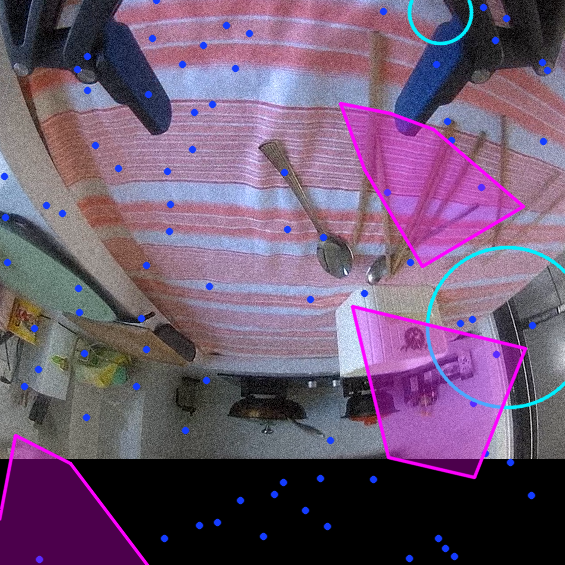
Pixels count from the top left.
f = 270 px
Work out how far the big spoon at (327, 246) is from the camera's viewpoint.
About 30.1 centimeters.

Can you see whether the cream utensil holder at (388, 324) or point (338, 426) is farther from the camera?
Point (338, 426).

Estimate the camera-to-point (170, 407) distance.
About 92.5 centimeters.

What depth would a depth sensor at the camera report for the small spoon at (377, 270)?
About 33.7 centimeters.

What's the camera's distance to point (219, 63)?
About 15.3 centimeters.

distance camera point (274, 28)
About 13.3 centimeters.

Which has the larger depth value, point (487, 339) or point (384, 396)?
Point (384, 396).

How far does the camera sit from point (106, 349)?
About 68.2 centimeters.

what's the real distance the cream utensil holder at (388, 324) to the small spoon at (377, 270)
About 9.4 centimeters.

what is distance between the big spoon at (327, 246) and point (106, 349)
About 82.0 centimeters.

